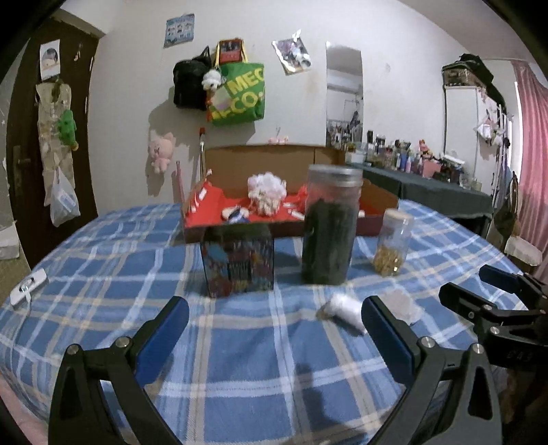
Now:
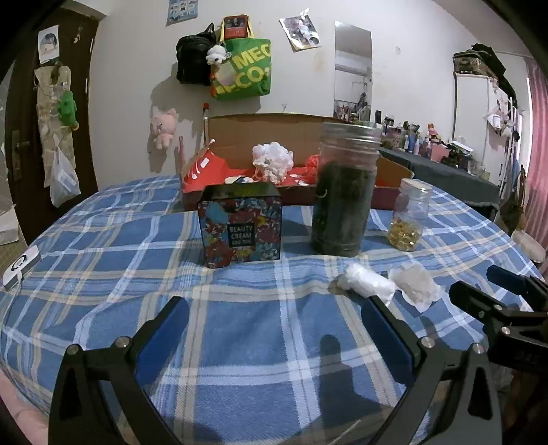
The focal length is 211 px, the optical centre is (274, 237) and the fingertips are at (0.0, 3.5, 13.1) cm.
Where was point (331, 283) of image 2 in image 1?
[319, 310]
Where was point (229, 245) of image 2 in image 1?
[228, 279]
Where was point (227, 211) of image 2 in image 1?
[227, 251]
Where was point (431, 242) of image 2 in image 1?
[415, 265]
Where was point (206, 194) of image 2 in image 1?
[207, 235]
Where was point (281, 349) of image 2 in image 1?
[275, 367]
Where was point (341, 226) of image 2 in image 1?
[328, 258]
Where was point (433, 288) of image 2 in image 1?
[413, 310]
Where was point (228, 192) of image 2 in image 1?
[226, 233]
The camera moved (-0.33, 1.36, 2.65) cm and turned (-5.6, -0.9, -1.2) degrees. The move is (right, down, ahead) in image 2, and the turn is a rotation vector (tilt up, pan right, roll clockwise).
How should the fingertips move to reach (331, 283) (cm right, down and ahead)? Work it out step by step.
Same point in image 1: (319, 310)
Lens distortion: small
Corrected for the turn = (319, 310) rotated by (5.6, 0.9, 1.2) degrees = (320, 289)
Shift in x = 320 - 331 = -11 px
Pixels from centre = 320 - 274 = 46 px
Depth = (focal length * move right - pixels from centre * move ahead) / shift = (211 * (-0.33) - 46 * 2.65) / (-11) = (-69.63 - 121.9) / (-11) = -191.53 / (-11) = 17.4 cm
Right of the camera ~ 5.0 cm
Down from the camera ~ 4.0 cm
From the fingertips = (right, down, depth) - fingertips = (5.0, 4.0, 17.4) - (0.0, 3.5, 13.1) = (5.0, 0.5, 4.3) cm
Between the fingers? no
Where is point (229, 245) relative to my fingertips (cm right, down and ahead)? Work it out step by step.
Same point in image 1: (228, 279)
Lens distortion: too large to triangulate
Estimated depth ~ 17.7 cm
Right of the camera = (x - centre x) * depth / focal length = (229 - 274) * 17.7 / 211 = -3.8 cm
Down from the camera = (y - centre y) * depth / focal length = (245 - 237) * 17.7 / 211 = 0.7 cm
From the fingertips = (right, down, depth) - fingertips = (-3.8, 0.7, 17.7) - (0.0, 3.5, 13.1) = (-3.8, -2.8, 4.6) cm
Between the fingers? no
